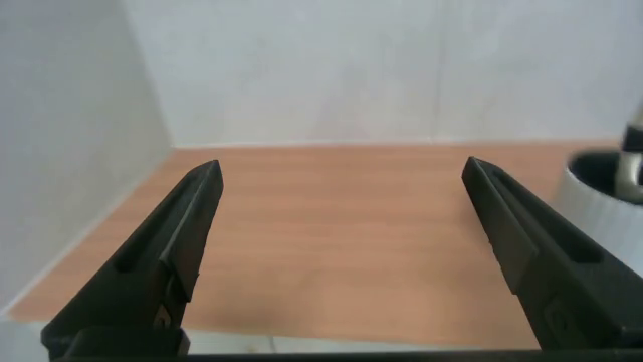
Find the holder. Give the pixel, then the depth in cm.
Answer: (603, 201), 34.9 cm
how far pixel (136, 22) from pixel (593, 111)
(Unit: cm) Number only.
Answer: 116.4
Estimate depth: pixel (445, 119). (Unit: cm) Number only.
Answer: 86.7
